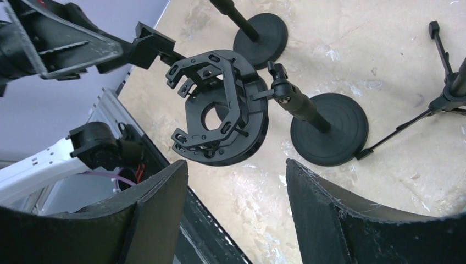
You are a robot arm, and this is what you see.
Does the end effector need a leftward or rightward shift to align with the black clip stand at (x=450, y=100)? right
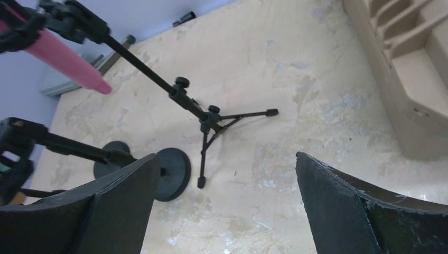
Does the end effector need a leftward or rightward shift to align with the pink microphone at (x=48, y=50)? left
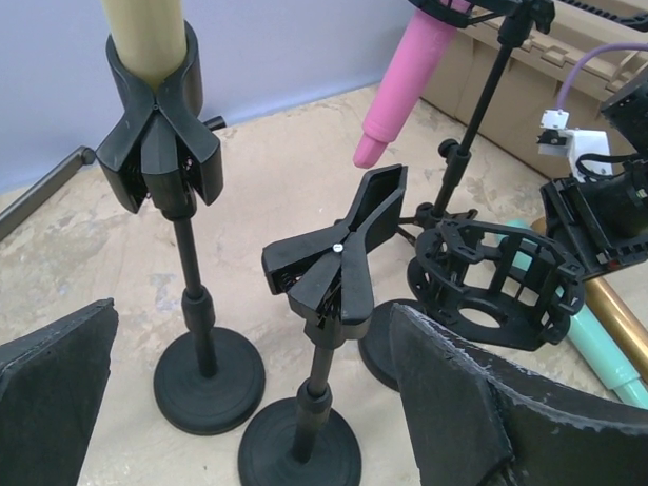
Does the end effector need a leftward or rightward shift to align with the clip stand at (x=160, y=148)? left
